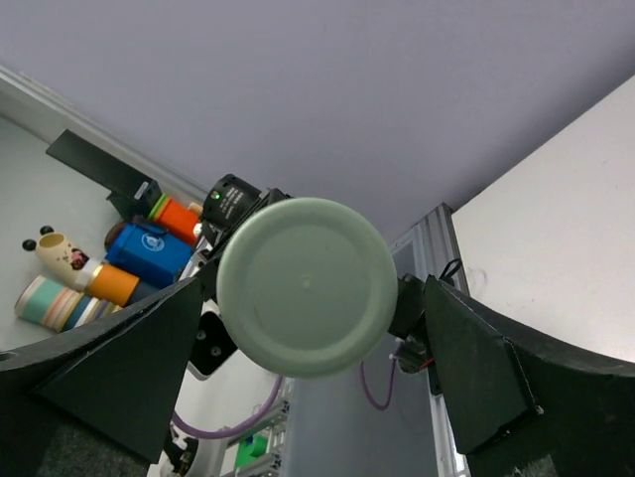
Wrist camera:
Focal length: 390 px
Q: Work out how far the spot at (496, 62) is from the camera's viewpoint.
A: 628 mm.
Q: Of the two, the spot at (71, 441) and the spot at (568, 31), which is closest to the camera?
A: The spot at (71, 441).
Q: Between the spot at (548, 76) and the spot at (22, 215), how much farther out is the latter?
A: 1741 mm.
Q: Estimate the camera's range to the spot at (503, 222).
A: 650 mm.
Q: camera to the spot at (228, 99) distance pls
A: 698 mm.
